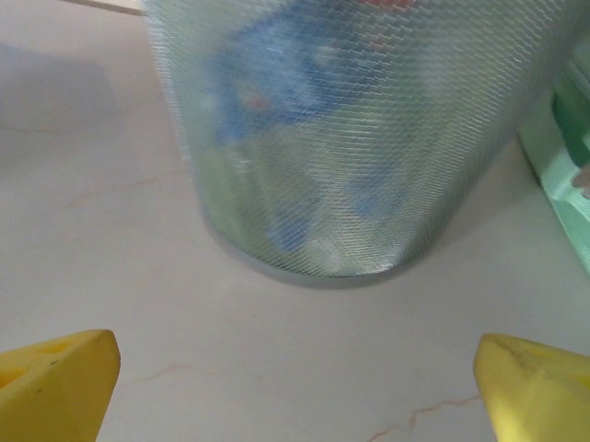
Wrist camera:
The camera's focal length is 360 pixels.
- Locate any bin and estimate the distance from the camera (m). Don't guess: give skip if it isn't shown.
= <341, 138>, 0.15m
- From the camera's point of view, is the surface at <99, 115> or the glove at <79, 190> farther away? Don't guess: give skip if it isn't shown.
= skip
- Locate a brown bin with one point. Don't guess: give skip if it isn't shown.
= skip
